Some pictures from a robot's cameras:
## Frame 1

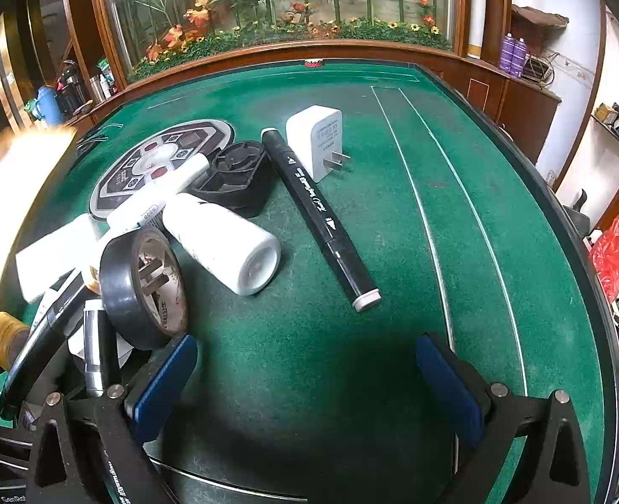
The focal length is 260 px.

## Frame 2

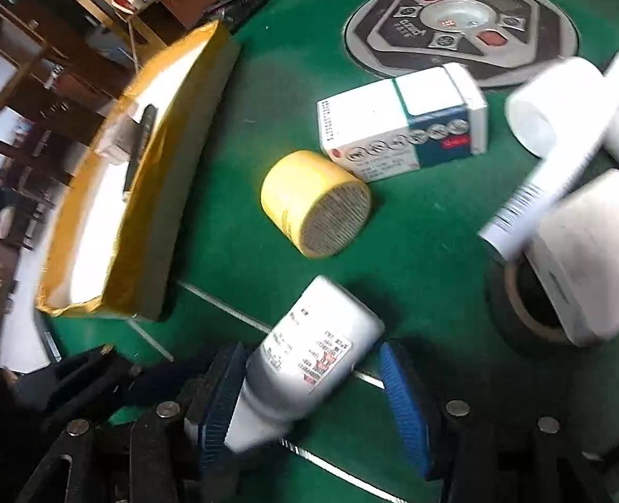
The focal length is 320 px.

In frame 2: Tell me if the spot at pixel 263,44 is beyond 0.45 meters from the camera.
no
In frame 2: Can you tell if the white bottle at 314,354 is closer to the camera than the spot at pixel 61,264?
yes
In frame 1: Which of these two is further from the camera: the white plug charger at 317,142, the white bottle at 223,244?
Farther: the white plug charger
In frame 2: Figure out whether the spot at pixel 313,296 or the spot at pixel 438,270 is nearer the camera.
Closer: the spot at pixel 313,296
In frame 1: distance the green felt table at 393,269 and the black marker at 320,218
It comes to 0.049 meters.
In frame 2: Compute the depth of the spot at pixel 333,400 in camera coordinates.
It's roughly 0.130 meters from the lens.
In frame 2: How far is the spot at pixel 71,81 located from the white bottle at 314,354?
I get 4.170 meters.
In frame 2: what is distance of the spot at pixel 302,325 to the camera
The spot at pixel 302,325 sits about 0.106 meters away.
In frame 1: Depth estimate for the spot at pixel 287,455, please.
Approximately 0.086 meters.
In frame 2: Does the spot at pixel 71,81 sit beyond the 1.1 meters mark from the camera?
yes
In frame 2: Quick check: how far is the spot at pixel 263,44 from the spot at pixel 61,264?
Around 0.310 meters, point to point.
